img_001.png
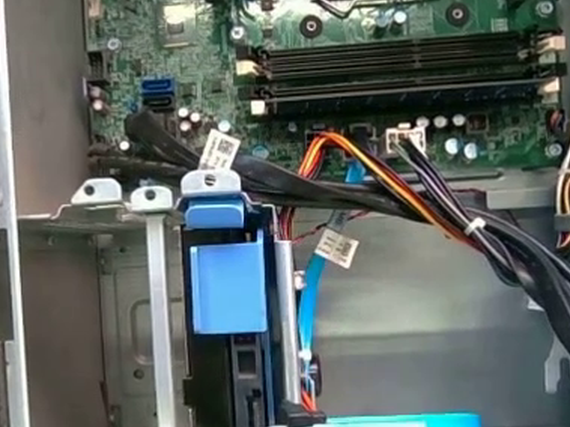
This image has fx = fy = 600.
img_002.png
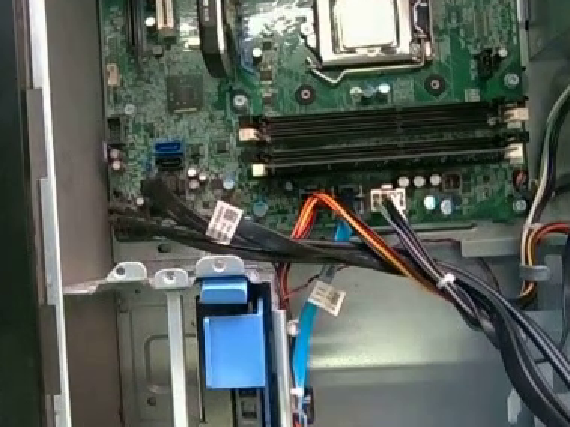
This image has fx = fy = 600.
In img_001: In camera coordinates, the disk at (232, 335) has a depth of 6.9 inches.
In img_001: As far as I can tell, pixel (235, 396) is 6.9 inches from the camera.
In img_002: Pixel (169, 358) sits 14.3 inches from the camera.
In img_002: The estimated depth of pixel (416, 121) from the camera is 13.9 inches.
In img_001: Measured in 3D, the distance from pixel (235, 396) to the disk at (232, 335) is 0.7 inches.
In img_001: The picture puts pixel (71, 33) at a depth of 11.7 inches.
